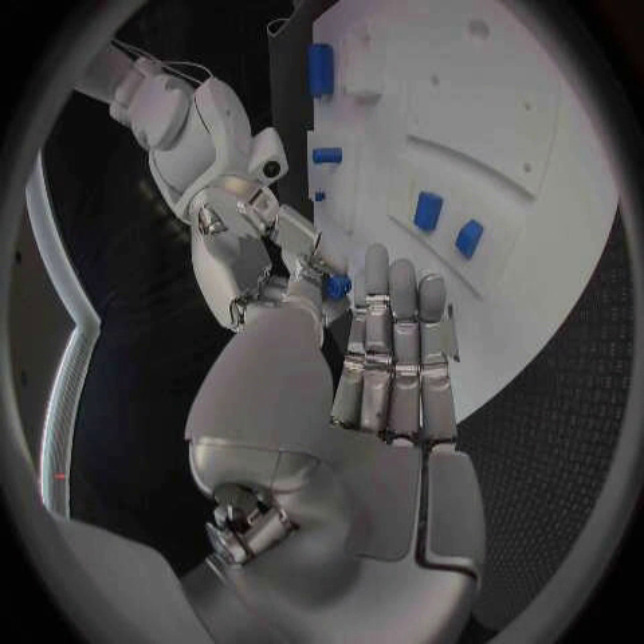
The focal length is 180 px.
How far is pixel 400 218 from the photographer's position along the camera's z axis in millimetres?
157

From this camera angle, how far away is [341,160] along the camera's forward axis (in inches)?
7.84

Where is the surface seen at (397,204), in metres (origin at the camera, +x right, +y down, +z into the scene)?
(0.072, -0.092, 0.154)

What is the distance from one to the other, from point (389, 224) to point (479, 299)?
11.1 centimetres

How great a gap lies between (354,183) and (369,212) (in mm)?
39

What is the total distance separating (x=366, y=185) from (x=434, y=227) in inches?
4.09

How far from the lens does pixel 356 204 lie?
21.8cm

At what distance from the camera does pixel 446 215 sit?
0.108 meters

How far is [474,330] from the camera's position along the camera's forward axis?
120mm

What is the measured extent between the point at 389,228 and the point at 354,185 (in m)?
0.071

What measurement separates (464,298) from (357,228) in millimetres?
159

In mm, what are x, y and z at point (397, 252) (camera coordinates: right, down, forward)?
(80, -61, 182)

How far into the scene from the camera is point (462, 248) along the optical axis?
0.092m

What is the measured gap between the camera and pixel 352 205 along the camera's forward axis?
0.743 feet

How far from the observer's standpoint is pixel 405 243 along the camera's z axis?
6.55 inches

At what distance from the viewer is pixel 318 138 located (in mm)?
237

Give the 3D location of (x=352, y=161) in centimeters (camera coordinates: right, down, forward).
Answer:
(3.6, -16.2, 19.2)

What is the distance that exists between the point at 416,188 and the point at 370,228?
3.40 inches
